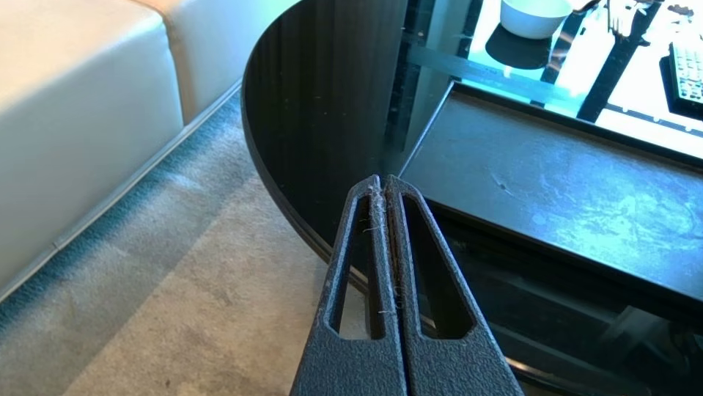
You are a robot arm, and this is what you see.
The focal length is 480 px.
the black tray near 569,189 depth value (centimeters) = 55.6
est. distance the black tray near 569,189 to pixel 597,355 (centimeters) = 21.0
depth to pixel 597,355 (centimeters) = 41.0
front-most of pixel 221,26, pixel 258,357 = pixel 258,357
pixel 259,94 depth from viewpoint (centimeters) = 63.4
